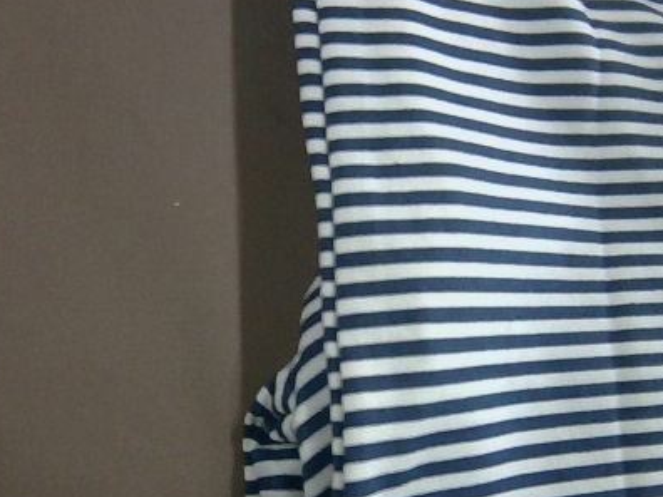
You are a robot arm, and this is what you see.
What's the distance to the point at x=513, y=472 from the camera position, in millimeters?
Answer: 174 mm.
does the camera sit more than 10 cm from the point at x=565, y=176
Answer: Yep.
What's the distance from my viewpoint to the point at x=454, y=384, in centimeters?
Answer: 17.2 cm.
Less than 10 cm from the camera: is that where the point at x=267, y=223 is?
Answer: Nope.
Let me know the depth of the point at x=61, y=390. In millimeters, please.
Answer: 160 mm.
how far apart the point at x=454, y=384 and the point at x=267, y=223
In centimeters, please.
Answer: 5.6 cm.
